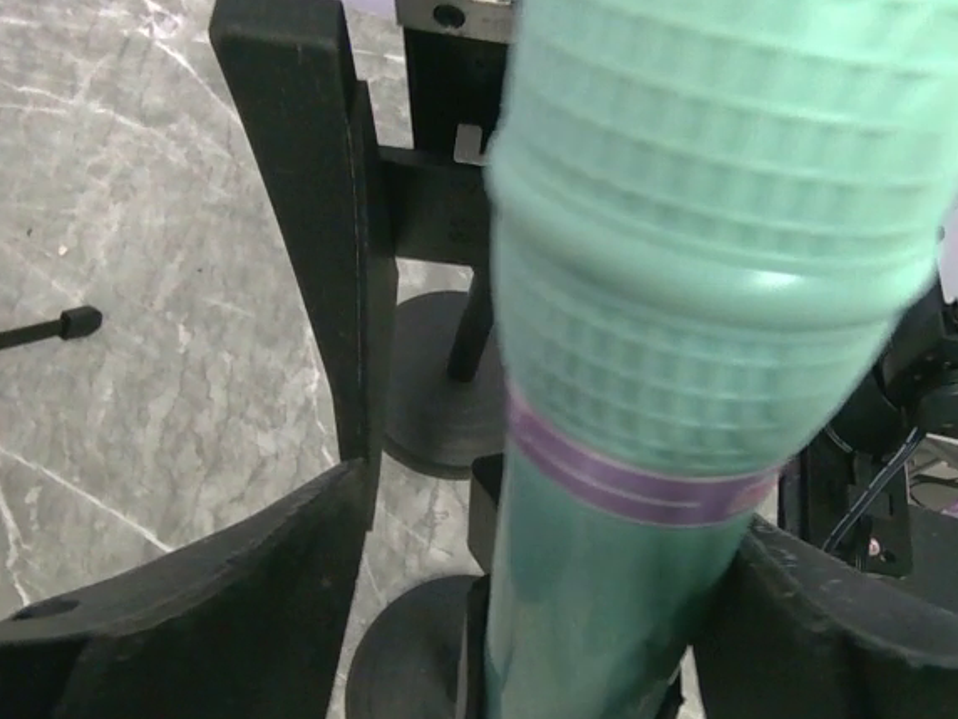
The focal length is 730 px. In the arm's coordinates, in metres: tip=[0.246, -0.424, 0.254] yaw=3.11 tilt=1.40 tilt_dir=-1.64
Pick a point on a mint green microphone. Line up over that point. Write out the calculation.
Mint green microphone: pixel (742, 128)
Going straight down, the gripper lands at: (430, 661)
Error right in the picture ≈ -0.002 m
Error up in the picture ≈ -0.012 m, ignoring height (the point only appears above the landing spot because of the viewpoint)
Picture right, in the arm's axes = (cos(yaw), sin(yaw)) = (cos(3.11), sin(3.11)) = (-1.000, 0.032)
Picture up, in the arm's axes = (-sin(yaw), cos(yaw)) = (-0.032, -1.000)
Move = error right × picture right + error up × picture up = -0.002 × (-1.000, 0.032) + (-0.012) × (-0.032, -1.000) = (0.002, 0.012) m
New position = tip + move = (0.246, -0.424) + (0.002, 0.012) = (0.248, -0.412) m
Distance to move = √(0.002² + 0.012²) = 0.012 m
Lined up before moving (within 0.02 m)? 0.012 < 0.02, so yes
